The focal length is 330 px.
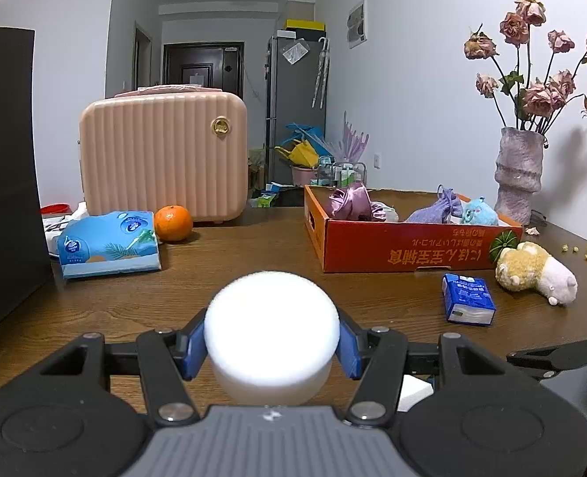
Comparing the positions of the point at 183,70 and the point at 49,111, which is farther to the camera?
the point at 183,70

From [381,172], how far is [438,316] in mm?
1800

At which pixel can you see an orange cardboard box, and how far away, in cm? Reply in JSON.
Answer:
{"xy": [407, 246], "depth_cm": 41.8}

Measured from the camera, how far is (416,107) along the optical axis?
60.32 inches

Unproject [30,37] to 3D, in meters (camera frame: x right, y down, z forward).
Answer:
(-0.308, -0.241, 0.239)

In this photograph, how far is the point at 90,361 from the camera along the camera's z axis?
74mm

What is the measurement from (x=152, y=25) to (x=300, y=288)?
15.189 ft

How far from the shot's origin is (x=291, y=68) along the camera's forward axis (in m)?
2.863

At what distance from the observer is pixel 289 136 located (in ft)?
9.972

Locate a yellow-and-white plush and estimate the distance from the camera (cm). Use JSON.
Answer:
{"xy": [534, 269], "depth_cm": 35.8}

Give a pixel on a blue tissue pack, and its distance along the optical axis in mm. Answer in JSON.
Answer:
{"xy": [469, 299], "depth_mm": 314}

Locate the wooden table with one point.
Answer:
(229, 275)

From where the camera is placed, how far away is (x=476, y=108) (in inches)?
42.99

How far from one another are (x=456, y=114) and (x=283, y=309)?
56.22 inches

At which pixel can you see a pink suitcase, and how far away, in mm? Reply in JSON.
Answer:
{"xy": [163, 156], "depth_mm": 515}

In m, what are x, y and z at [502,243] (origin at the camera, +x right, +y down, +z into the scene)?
(0.322, 0.008, 0.433)

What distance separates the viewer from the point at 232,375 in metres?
0.109

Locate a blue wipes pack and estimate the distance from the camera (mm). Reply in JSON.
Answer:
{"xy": [110, 244], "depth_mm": 361}

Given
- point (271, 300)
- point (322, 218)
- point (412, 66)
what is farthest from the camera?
point (412, 66)

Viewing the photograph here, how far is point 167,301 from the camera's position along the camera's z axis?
33.9cm

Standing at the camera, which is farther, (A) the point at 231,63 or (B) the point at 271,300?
(A) the point at 231,63

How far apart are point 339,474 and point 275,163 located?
10.602 ft

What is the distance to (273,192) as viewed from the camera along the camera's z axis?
305.1cm
